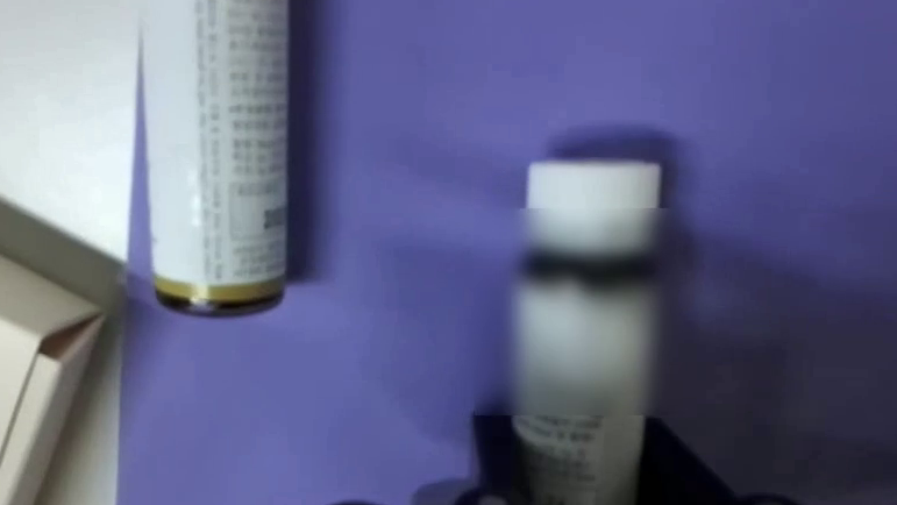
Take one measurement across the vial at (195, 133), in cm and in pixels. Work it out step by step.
Actual size ≈ 2.3 cm
Edges: (146, 133), (286, 133)
Size in the image = 286 - 146 = 140 px
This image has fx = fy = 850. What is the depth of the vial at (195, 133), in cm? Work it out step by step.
Distance = focal length · actual size / size in the image = 850 · 2.3 / 140 = 14.0 cm
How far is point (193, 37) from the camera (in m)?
0.13
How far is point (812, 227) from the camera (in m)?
0.15
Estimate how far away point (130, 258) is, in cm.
17.1
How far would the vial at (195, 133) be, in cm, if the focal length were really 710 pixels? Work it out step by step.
Distance = focal length · actual size / size in the image = 710 · 2.3 / 140 = 11.7 cm
